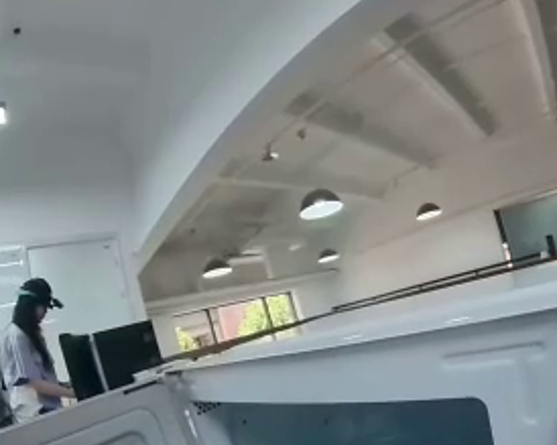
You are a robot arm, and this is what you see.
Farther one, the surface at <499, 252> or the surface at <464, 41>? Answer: The surface at <499, 252> is deeper.
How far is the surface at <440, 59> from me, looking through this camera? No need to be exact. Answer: The camera is 3.8 m from the surface at <440, 59>.
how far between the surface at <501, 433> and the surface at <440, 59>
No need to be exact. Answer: It comes to 4.9 m.
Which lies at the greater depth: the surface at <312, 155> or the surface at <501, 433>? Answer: The surface at <312, 155> is the farther one.
